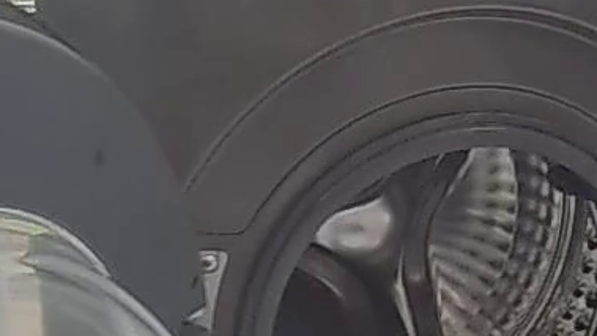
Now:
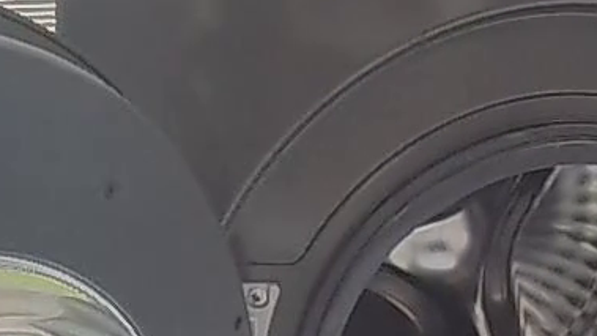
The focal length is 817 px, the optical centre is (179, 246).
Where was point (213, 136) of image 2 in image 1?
[171, 120]
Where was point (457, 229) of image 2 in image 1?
[378, 212]
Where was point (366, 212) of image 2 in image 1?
[302, 189]
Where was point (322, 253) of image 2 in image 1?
[263, 225]
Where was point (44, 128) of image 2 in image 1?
[50, 104]
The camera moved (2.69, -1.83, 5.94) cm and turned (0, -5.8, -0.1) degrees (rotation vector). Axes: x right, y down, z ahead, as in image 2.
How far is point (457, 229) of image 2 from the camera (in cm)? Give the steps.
In image 1: (378, 212)
Lens distortion: too large to triangulate
Depth by eye: about 54.3 cm
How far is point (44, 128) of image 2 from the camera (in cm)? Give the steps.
In image 1: (50, 104)
Lens distortion: small
Without the rotation = (50, 104) rotated by (0, 5.8, 0.1) degrees = (134, 105)
Shift in x = 134 - 44 = 90 px
Pixels from centre = 134 - 179 = -45 px
Depth = (focal length * move right - pixels from centre * move ahead) / shift = (817 * 2.69 - (-45) * 5.94) / 90 = (2197.73 - (-267.3)) / 90 = 2465.03 / 90 = 27.4 cm
